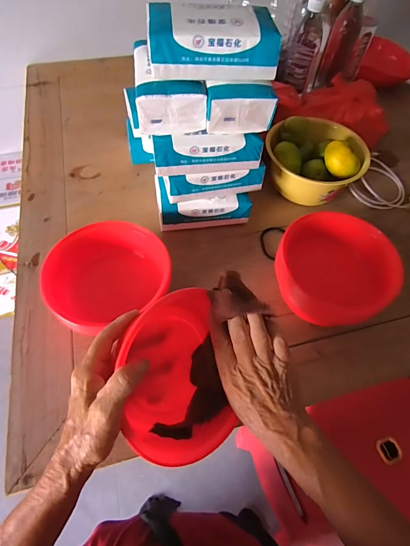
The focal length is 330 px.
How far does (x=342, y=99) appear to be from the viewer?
685 millimetres

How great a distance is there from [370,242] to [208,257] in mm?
253

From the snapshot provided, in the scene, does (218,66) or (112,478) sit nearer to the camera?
(218,66)

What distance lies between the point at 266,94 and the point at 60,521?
0.509m

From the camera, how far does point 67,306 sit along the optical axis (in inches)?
18.43

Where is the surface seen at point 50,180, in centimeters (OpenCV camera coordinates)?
(-30.2, -18.2, 65.3)

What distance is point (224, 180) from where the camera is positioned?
52.7 cm

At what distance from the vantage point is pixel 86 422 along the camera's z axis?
27.1 cm

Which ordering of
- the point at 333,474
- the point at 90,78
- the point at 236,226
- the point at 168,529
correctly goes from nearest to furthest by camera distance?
the point at 333,474
the point at 168,529
the point at 236,226
the point at 90,78

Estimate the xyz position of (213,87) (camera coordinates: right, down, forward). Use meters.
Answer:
(0.011, -0.241, 0.429)

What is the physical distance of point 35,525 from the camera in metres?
0.267

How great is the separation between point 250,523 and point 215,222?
3.197 ft

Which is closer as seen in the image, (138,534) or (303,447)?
(303,447)

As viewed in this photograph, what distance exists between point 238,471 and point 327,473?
0.995m

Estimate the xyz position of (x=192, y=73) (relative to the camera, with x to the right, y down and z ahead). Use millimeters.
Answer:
(-16, -249, 412)

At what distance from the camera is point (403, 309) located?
520 millimetres

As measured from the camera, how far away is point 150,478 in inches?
44.63

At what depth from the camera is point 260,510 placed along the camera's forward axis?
1.088 m

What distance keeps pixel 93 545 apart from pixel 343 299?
0.451 metres

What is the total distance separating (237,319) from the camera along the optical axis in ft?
1.105

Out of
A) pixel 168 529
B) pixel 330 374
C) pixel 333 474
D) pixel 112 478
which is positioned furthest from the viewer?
pixel 112 478

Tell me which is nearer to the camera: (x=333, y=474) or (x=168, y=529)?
(x=333, y=474)

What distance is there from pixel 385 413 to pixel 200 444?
47.6 centimetres
